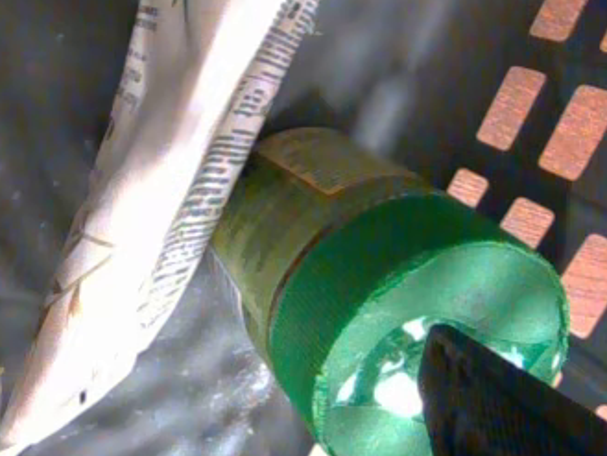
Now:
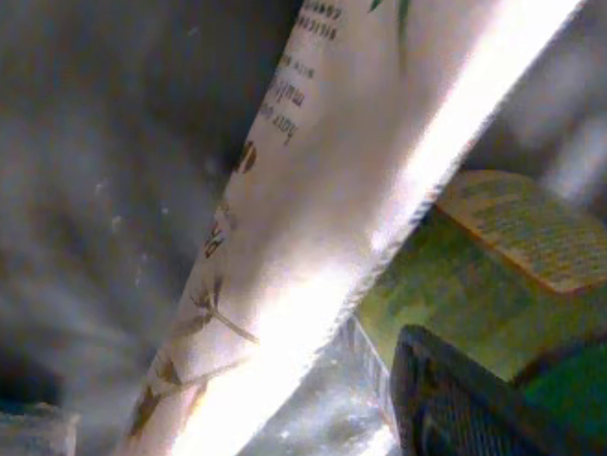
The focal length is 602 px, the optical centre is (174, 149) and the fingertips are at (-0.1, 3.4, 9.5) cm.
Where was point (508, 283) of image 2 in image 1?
[300, 196]
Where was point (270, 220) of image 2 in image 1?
[118, 164]
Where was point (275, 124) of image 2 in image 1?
[125, 99]
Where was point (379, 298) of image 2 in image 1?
[224, 230]
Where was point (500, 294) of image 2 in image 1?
[295, 204]
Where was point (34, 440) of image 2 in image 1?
out of view
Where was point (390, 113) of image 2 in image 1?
[181, 71]
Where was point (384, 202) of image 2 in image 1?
[180, 130]
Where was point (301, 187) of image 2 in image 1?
[135, 134]
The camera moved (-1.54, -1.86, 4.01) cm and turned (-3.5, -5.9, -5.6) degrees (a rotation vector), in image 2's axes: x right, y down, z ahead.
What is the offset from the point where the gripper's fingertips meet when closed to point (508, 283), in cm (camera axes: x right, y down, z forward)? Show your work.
In image 1: (300, 196)
Lens distortion: small
With the camera's turn undone = (300, 196) rotated by (3.5, 5.9, 5.6) degrees = (362, 175)
Disparity in x = 362 − 508 = -146 px
Pixels from centre = 362 − 174 = 188 px
Depth = (focal length × move right − pixels from centre × move ahead) / disparity = (602 × (-1.54) − 188 × 4.01) / (-146) = (-927.08 − 753.88) / (-146) = -1680.96 / (-146) = 11.5 cm
Right of the camera = (x − centre x) × depth / focal length = (508 − 174) × 11.5 / 602 = 6.4 cm
Down from the camera = (y − centre y) × depth / focal length = (283 − 149) × 11.5 / 602 = 2.6 cm
From the fingertips = (right, down, depth) − fingertips = (6.4, 2.6, 11.5) − (-0.1, 3.4, 9.5) = (6.5, -0.8, 2.0) cm
Would closing now pinch that exact spot? no
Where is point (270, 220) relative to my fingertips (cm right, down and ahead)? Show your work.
In image 1: (118, 164)
Lens distortion: small
With the camera's turn undone = (118, 164) rotated by (3.5, 5.9, 5.6) degrees = (181, 125)
Disparity in y = 125 − 220 = -95 px
Pixels from centre = 125 − 149 = -24 px
Depth = (focal length × move down − pixels from centre × move ahead) / disparity = (602 × (-1.86) − (-24) × 4.01) / (-95) = (-1119.72 − (-96.24)) / (-95) = -1023.48 / (-95) = 10.8 cm
Right of the camera = (x − centre x) × depth / focal length = (270 − 174) × 10.8 / 602 = 1.7 cm
Down from the camera = (y − centre y) × depth / focal length = (220 − 149) × 10.8 / 602 = 1.3 cm
From the fingertips = (right, down, depth) − fingertips = (1.7, 1.3, 10.8) − (-0.1, 3.4, 9.5) = (1.8, -2.1, 1.3) cm
Would closing now pinch that exact spot? no
